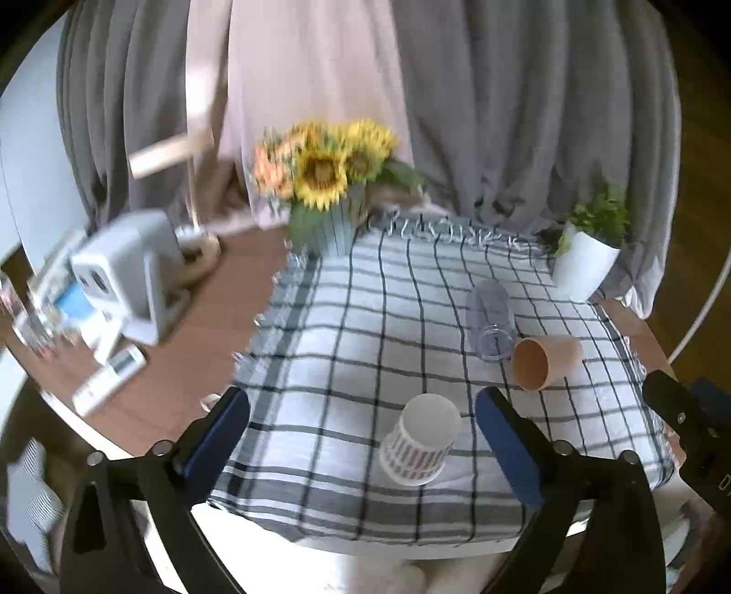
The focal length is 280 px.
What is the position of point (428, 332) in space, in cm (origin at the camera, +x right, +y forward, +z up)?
(10.0, 41.4, -3.4)

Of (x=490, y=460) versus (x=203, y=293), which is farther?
(x=203, y=293)

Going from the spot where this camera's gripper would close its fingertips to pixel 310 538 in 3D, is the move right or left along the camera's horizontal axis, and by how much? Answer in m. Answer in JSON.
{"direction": "left", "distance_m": 0.053}

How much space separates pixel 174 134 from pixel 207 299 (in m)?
0.484

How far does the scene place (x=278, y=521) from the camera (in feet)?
0.713

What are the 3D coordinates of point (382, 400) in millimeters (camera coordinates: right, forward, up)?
(25, 329, -110)

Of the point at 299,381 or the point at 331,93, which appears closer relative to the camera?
the point at 299,381

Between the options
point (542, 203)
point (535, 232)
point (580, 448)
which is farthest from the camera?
point (535, 232)

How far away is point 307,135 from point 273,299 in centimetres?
27.8

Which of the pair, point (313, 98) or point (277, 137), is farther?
point (313, 98)

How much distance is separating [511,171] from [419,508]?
639 mm

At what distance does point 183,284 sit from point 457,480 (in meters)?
0.583

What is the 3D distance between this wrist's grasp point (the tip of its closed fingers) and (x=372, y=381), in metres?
0.227

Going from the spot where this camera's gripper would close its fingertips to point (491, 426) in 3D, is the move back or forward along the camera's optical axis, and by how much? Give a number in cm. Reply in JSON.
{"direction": "back", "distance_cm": 3.8}

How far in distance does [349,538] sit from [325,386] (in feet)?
0.617

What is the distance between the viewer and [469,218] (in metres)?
0.620

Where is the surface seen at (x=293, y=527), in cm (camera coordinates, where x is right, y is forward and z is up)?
(-6.9, 21.6, -21.9)

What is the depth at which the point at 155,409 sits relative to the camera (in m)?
0.296

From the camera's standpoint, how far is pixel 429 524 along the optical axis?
215 millimetres

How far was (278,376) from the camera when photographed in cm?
34.8

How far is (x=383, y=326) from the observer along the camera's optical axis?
420 mm

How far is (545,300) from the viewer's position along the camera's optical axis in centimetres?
48.3

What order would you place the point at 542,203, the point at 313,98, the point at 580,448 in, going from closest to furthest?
the point at 580,448, the point at 313,98, the point at 542,203

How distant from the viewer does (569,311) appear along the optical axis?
1.506ft

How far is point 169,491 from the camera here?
0.159 ft

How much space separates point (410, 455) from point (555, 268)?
21.60 inches

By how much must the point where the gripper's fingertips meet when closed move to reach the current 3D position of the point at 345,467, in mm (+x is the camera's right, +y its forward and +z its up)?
(-18, 135, -132)
